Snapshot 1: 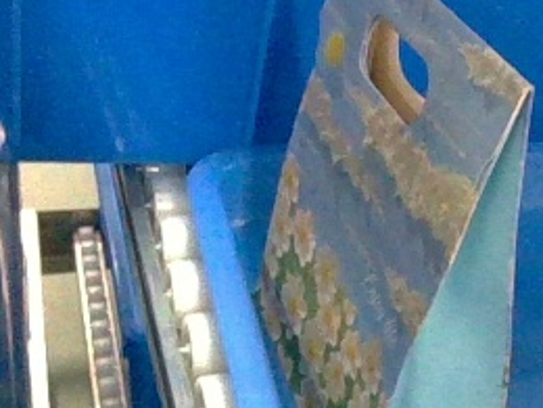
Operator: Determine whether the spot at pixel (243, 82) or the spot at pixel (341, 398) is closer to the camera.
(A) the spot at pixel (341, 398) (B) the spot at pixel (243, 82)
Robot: (A)
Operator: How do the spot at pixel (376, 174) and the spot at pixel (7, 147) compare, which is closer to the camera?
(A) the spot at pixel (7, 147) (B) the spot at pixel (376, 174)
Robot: (B)
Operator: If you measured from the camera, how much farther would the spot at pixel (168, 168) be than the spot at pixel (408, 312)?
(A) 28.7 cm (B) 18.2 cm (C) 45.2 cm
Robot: (B)
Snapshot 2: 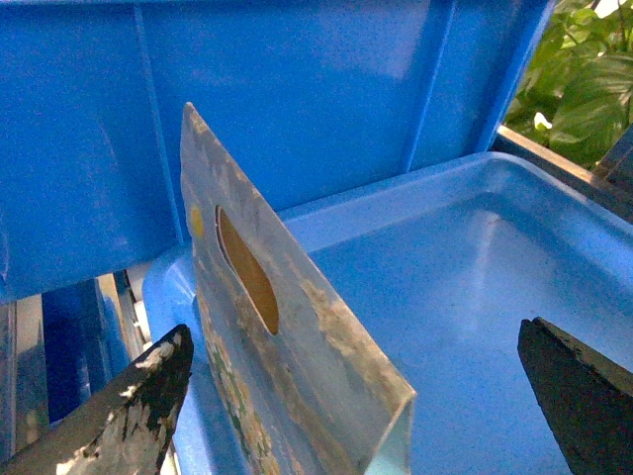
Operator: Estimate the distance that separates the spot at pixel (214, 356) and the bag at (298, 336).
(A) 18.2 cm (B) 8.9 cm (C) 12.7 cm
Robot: (C)
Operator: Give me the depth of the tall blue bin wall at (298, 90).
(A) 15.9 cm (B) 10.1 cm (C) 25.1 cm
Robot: (C)
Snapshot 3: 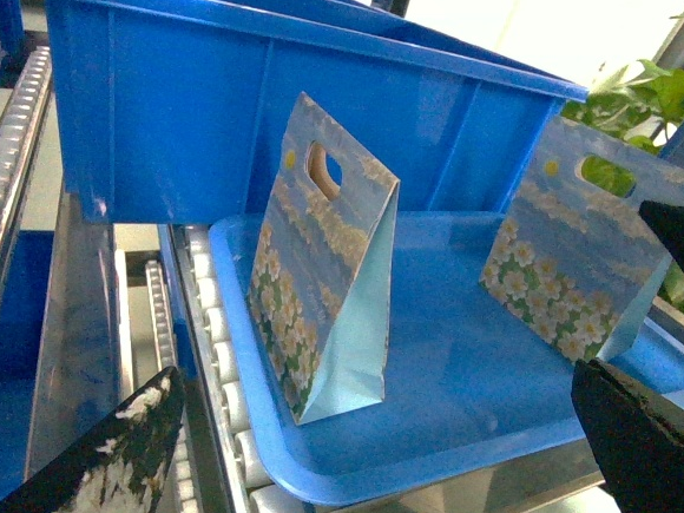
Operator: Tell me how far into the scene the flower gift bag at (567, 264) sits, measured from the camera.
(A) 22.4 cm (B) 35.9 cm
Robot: (B)
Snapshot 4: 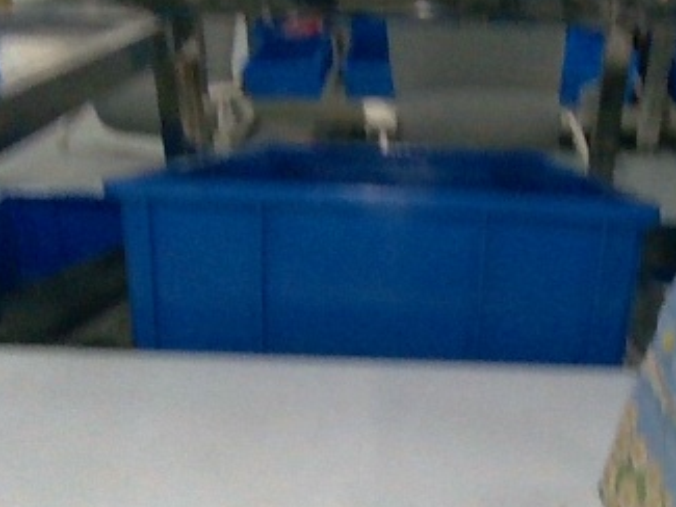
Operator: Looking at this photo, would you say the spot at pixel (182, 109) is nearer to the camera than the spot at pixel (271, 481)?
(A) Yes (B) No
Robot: (B)
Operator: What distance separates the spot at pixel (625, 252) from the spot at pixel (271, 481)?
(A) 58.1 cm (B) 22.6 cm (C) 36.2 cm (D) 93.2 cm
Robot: (C)
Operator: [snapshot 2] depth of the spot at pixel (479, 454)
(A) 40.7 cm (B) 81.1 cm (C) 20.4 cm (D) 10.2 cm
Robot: (C)
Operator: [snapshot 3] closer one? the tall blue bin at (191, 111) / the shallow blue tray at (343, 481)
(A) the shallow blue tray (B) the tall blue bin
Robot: (A)
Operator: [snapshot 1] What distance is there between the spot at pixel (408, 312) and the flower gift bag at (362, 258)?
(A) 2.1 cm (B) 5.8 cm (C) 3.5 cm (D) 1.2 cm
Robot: (C)
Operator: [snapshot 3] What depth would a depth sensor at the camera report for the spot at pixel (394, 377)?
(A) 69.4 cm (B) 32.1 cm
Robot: (B)
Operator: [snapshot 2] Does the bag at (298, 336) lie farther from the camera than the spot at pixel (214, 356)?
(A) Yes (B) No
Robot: (B)
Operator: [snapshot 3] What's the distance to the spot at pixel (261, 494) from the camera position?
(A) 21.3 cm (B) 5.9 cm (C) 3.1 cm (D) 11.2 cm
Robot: (A)
